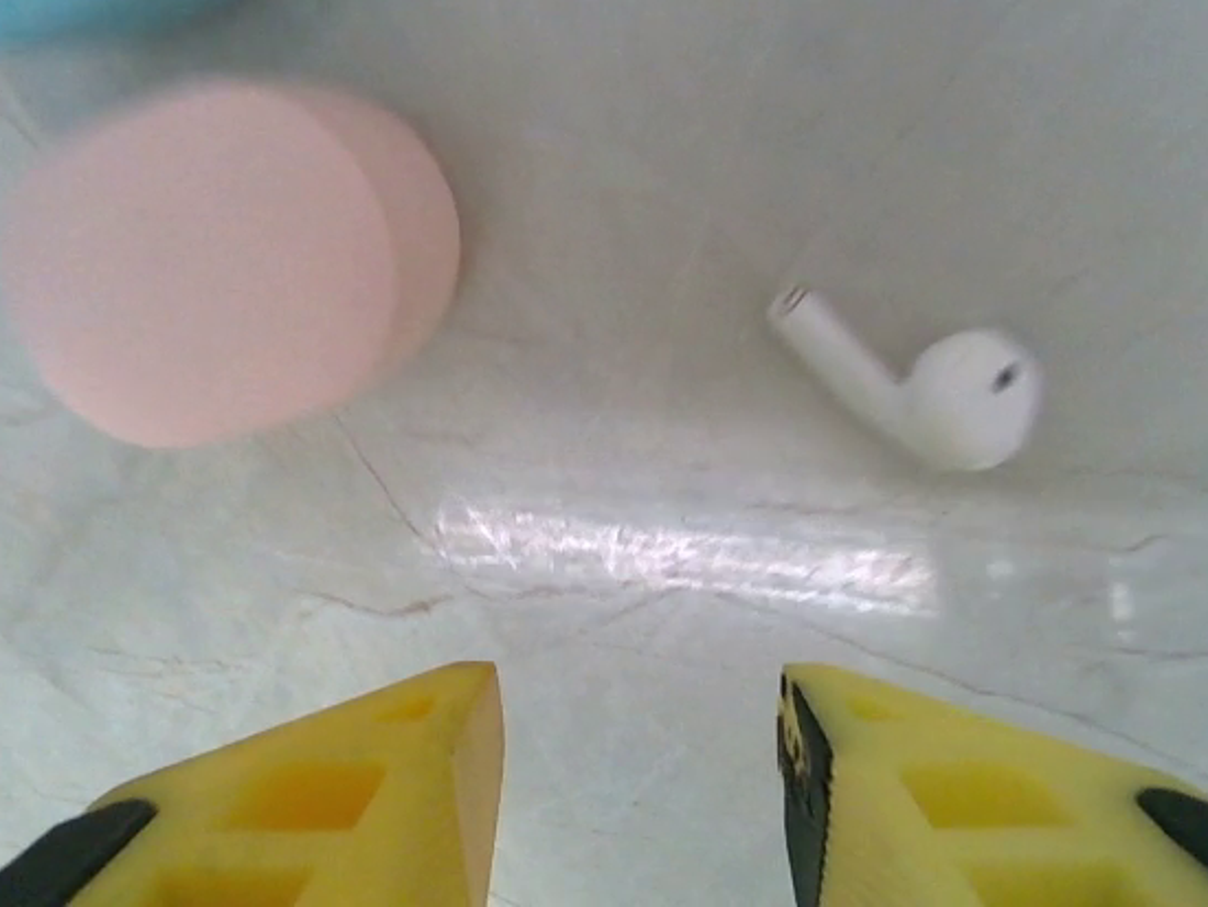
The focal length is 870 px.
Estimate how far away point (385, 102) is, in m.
0.115
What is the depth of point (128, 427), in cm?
11.5
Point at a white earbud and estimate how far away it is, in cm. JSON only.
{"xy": [932, 385], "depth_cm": 10.9}
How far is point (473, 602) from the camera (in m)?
0.139
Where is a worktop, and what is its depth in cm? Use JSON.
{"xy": [657, 51], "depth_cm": 10.4}
